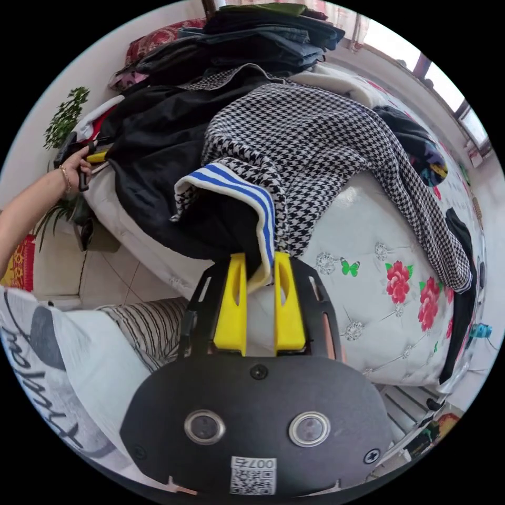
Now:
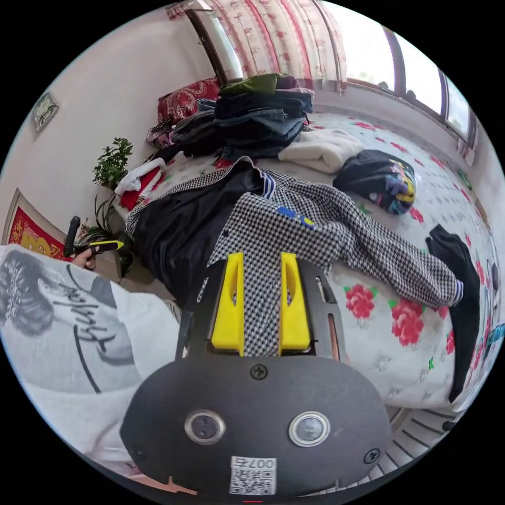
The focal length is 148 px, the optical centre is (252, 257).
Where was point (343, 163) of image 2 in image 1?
[372, 108]
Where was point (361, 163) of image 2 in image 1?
[396, 116]
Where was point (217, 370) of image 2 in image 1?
on the gripper
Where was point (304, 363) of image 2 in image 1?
on the gripper
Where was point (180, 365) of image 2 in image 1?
on the gripper
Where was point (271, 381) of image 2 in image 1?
on the gripper
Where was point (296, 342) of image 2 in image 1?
on the gripper
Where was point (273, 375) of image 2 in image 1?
on the gripper
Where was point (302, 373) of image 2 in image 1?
on the gripper
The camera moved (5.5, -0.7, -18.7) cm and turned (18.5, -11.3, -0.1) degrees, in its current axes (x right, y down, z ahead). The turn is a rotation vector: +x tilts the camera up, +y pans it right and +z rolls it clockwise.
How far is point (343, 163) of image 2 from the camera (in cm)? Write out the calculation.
Same point in image 1: (372, 108)
Lens distortion: too large to triangulate
Estimated depth: about 45.4 cm
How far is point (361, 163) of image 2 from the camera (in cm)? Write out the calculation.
Same point in image 1: (396, 116)
Lens distortion: too large to triangulate
Estimated depth: about 39.3 cm
